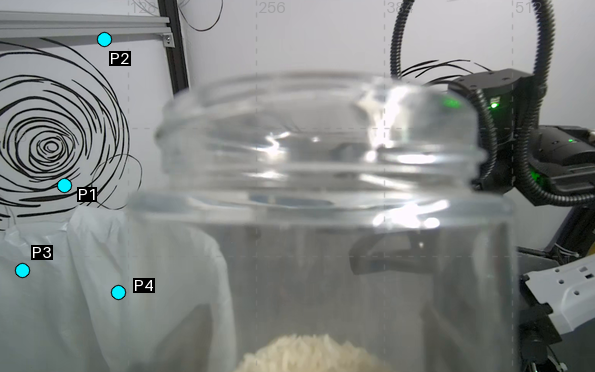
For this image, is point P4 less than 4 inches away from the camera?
nope
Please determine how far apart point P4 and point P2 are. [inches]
18.9 inches
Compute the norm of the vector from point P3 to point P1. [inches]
13.1 inches
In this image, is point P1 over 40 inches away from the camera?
nope
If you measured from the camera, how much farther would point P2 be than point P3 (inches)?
10.7 inches
